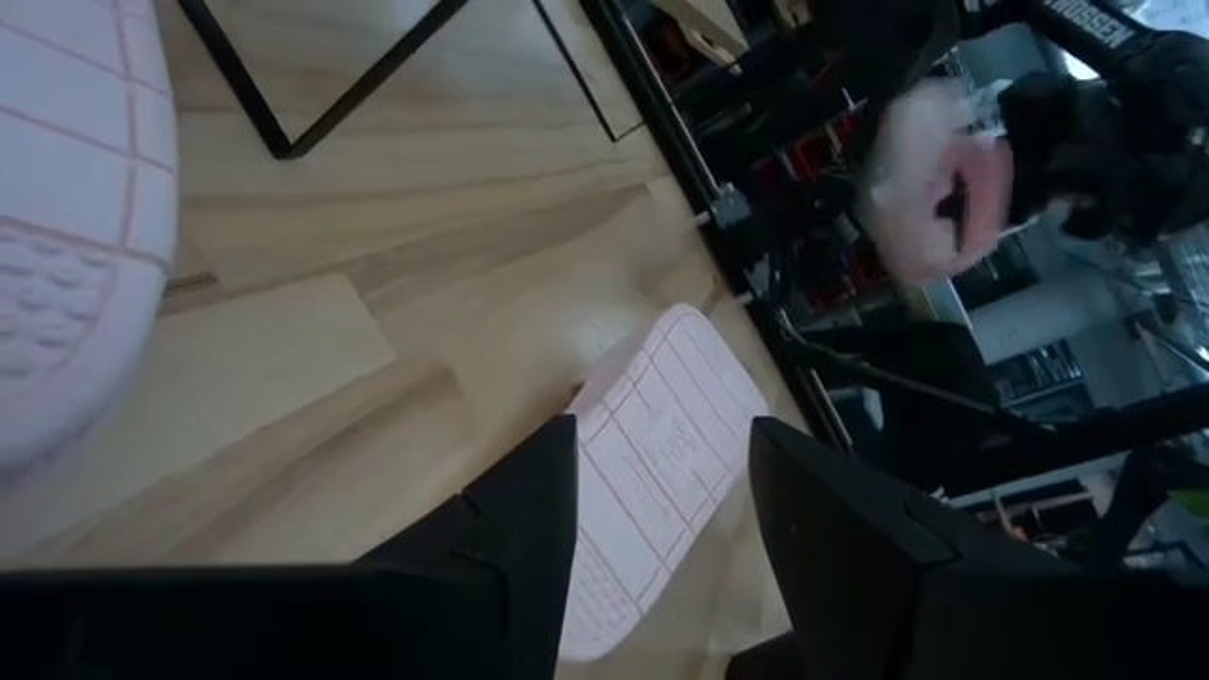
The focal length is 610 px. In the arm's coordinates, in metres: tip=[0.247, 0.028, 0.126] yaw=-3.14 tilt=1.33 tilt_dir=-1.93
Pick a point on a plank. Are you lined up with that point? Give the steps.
Plank: pixel (250, 356)
Where the gripper would land, going straight down: (229, 620)
Gap right in the picture ≈ -0.030 m, ignoring height (the point only appears right of the landing spot because of the viewpoint)
Gap up in the picture ≈ 0.075 m
Picture right, in the arm's axes = (cos(yaw), sin(yaw)) = (cos(-3.14), sin(-3.14)) = (-1.000, -0.002)
Picture up, in the arm's axes = (-sin(yaw), cos(yaw)) = (0.002, -1.000)
Move = gap right × picture right + gap up × picture up = -0.030 × (-1.000, -0.002) + 0.075 × (0.002, -1.000) = (0.030, -0.075) m
New position = tip + move = (0.247, 0.028) + (0.030, -0.075) = (0.277, -0.047) m
Distance to move = √(0.030² + (-0.075)²) = 0.081 m
Lined up (within 0.02 m)? 0.081 ≥ 0.02, so no
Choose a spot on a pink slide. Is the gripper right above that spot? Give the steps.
Pink slide: pixel (669, 403)
Where the gripper would land, going straight down: (229, 620)
Gap right in the picture ≈ 0.136 m
Gap up in the picture ≈ 0.137 m
Picture right, in the arm's axes = (cos(yaw), sin(yaw)) = (cos(-3.14), sin(-3.14)) = (-1.000, -0.002)
Picture up, in the arm's axes = (-sin(yaw), cos(yaw)) = (0.002, -1.000)
Move = gap right × picture right + gap up × picture up = 0.136 × (-1.000, -0.002) + 0.137 × (0.002, -1.000) = (-0.136, -0.137) m
New position = tip + move = (0.247, 0.028) + (-0.136, -0.137) = (0.111, -0.109) m
Distance to move = √((-0.136)² + (-0.137)²) = 0.193 m
Lined up (within 0.02 m)? 0.193 ≥ 0.02, so no
